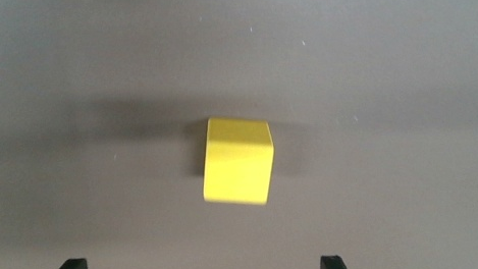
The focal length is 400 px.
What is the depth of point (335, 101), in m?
0.332
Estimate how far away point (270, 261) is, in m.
0.396
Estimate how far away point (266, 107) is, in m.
0.333
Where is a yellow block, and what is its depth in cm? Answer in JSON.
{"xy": [239, 144], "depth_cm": 29.6}
